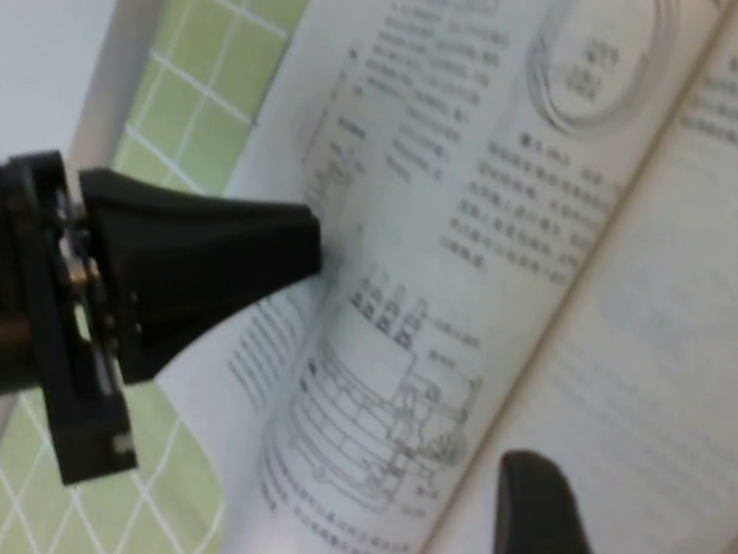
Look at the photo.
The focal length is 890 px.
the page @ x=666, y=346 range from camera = 8.9 in.
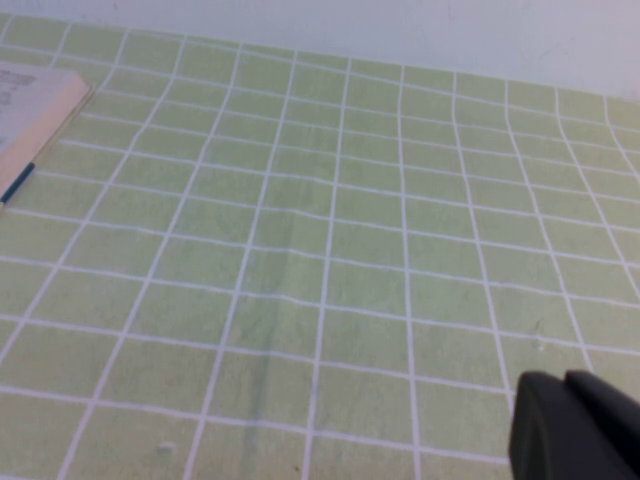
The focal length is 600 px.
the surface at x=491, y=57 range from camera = 21.6 in.
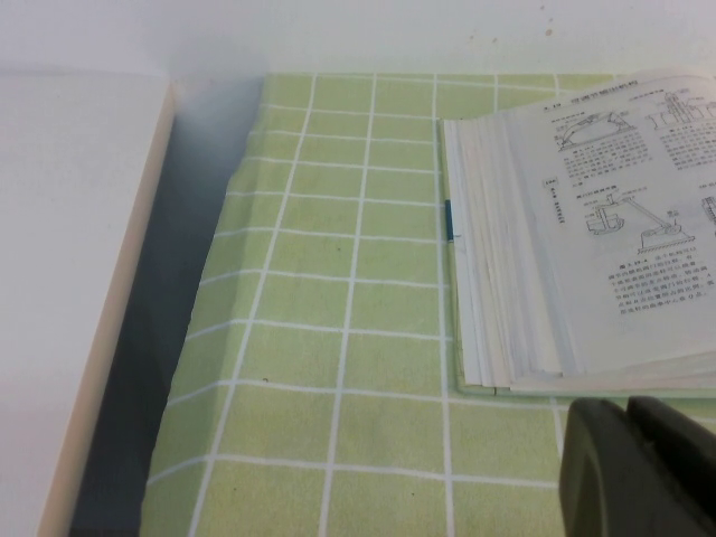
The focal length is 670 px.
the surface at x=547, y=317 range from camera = 13.9 in.
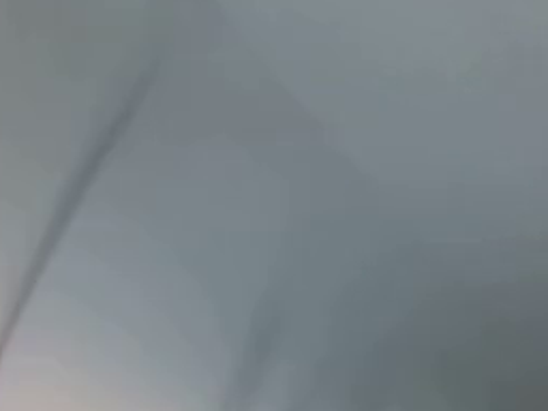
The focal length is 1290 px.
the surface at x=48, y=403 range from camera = 7.5 in.
